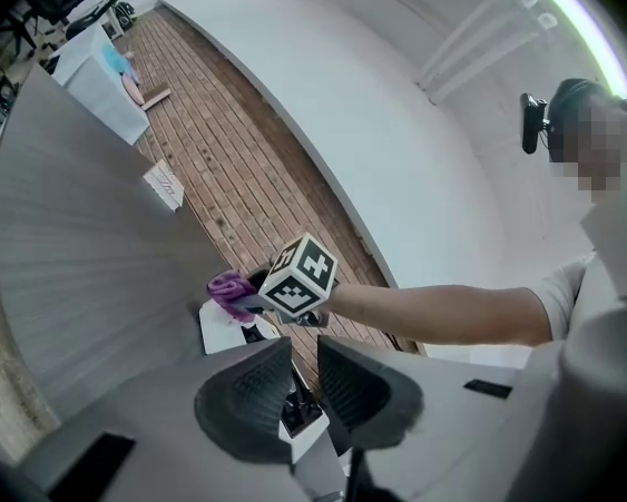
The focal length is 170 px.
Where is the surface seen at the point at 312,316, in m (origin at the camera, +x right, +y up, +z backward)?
(-0.001, -0.115, -0.283)

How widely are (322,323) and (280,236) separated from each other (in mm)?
629

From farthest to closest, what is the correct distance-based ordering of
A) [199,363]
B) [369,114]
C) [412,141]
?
[412,141]
[369,114]
[199,363]

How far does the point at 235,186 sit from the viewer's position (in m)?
0.796

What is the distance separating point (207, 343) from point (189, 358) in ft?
0.172

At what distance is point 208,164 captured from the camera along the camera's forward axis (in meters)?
0.757

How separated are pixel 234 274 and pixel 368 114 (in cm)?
115.9

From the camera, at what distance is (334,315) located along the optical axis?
0.931 meters

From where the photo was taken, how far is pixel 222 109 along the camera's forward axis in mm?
768

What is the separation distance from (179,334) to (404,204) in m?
1.093

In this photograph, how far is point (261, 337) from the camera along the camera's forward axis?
0.307 metres

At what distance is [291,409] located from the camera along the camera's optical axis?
22.8cm

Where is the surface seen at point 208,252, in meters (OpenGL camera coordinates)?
(-0.434, -0.003, -0.628)

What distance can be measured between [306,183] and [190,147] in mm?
697

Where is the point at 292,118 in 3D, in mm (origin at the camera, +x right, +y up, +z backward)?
(-101, 686, -741)

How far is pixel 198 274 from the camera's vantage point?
43.7cm

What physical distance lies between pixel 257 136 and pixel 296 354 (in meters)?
1.238

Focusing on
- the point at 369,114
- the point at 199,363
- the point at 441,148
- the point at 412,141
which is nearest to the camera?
the point at 199,363

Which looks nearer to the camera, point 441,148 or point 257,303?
point 257,303

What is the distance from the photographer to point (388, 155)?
878 millimetres

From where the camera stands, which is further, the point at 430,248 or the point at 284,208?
the point at 430,248

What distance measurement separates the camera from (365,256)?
3.222 feet

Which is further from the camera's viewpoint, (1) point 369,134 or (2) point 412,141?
(2) point 412,141
